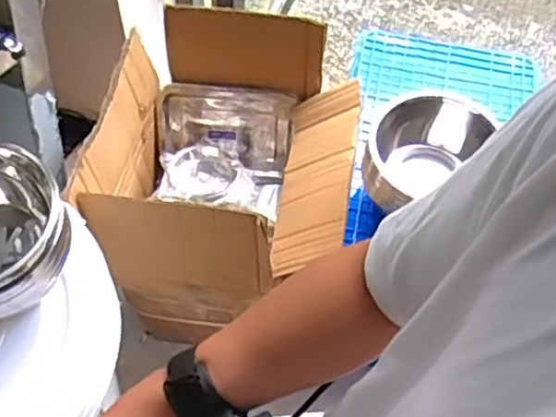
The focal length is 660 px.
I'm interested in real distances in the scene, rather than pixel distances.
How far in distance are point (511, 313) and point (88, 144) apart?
99.7 cm

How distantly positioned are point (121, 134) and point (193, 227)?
320mm

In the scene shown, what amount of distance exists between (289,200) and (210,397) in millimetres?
826

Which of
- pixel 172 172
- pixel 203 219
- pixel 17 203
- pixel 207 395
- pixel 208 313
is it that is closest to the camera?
pixel 207 395

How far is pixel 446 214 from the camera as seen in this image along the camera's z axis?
0.35 metres

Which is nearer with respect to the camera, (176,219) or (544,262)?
(544,262)

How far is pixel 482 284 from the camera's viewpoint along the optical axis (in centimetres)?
28.6

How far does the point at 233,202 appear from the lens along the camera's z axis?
1.40 m

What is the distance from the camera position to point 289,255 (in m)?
1.21

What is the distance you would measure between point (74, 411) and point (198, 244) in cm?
33.0

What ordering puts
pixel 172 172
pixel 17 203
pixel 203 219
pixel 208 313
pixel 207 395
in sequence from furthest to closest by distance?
pixel 172 172 > pixel 208 313 > pixel 203 219 > pixel 17 203 > pixel 207 395

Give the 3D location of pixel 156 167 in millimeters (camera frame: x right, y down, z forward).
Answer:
(-273, -90, 1503)

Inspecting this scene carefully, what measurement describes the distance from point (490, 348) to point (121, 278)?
41.62 inches

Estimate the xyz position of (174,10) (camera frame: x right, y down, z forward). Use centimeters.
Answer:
(-20.3, -38.7, 134.2)

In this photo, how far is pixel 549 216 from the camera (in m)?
0.25

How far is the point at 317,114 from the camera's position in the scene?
1.34 meters

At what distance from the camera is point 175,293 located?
1.23 metres

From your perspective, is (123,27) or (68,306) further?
(123,27)

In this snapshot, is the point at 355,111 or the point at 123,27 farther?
the point at 123,27

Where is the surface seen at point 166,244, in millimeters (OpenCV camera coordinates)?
(-192, 62, 1144)

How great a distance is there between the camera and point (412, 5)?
233.1 cm

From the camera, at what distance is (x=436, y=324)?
332 mm

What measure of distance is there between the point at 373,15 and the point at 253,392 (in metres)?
2.07
